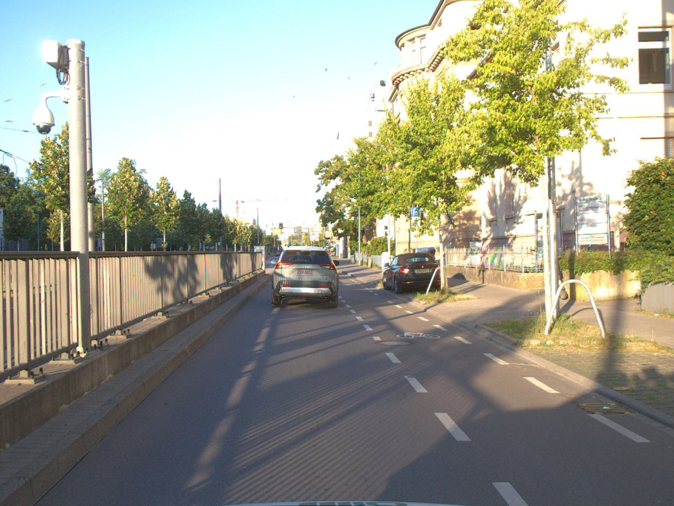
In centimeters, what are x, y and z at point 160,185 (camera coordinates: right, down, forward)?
(-1215, -441, 4641)

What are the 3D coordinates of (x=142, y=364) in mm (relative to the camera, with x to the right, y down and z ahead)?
(-2321, 1263, 8062)

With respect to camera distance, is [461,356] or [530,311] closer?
[461,356]

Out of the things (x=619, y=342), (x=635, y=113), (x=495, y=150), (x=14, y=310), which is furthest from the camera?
(x=635, y=113)

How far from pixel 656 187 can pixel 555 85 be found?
750 cm

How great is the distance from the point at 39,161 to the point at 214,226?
4060cm

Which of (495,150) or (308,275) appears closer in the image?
(495,150)

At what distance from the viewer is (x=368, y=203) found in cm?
3147

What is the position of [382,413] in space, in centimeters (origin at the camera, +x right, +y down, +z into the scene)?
(44, 147, 659)

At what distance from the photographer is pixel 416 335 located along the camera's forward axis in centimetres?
1256

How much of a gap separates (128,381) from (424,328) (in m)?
7.75

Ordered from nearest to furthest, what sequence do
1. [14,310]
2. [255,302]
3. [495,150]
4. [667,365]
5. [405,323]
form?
[14,310], [667,365], [495,150], [405,323], [255,302]

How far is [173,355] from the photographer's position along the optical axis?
8821 mm

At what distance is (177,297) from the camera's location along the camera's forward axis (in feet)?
39.3

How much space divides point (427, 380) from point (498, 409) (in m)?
1.66

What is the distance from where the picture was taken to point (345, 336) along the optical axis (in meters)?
12.3

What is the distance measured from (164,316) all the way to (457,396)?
204 inches

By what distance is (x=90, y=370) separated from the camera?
6451 millimetres

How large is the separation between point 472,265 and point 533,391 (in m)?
23.6

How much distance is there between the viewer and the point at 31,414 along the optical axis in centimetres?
505

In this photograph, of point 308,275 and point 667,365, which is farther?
point 308,275

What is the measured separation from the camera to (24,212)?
2196 inches

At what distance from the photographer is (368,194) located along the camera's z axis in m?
32.6
